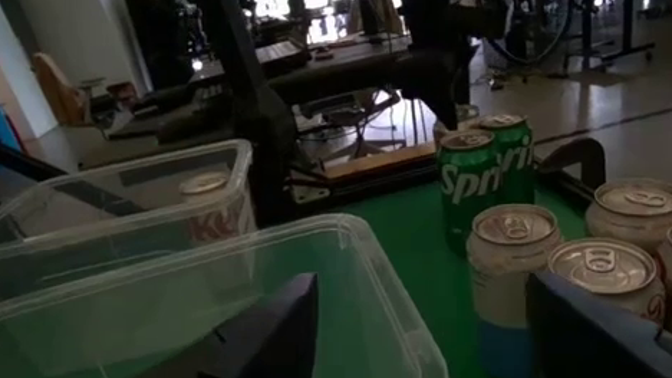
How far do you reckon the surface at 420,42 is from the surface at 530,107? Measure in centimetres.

325.1

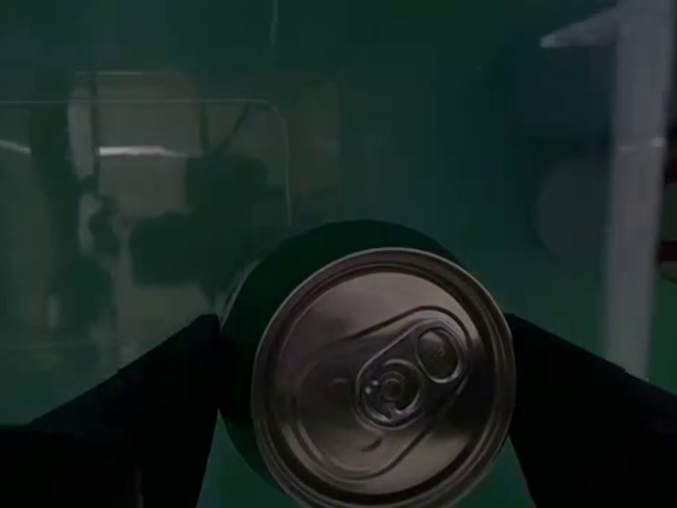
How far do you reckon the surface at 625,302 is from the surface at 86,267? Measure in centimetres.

28.7

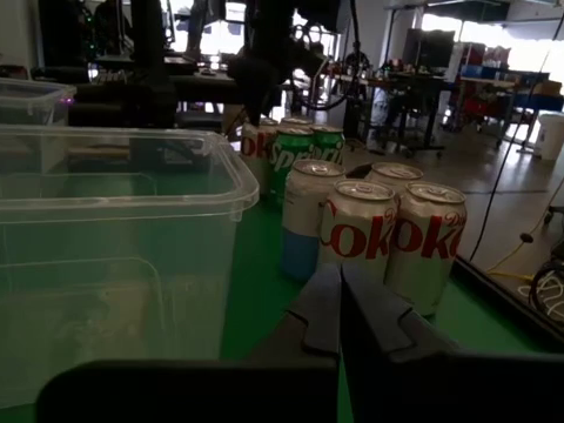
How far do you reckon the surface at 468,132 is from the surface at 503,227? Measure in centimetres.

309.3

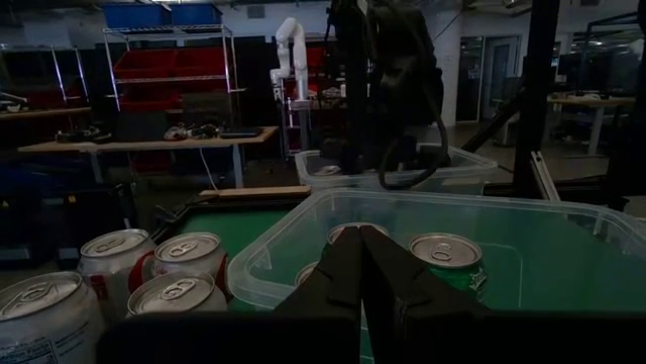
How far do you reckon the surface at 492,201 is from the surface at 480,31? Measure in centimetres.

548.4

